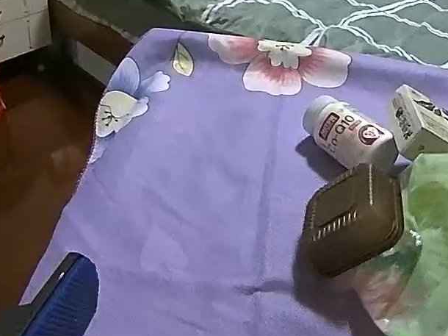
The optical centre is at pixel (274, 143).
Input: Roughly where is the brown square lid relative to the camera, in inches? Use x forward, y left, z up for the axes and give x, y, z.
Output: [10.2, -1.9, -2.0]
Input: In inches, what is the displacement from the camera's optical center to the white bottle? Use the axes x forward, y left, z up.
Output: [14.6, -2.5, 0.1]
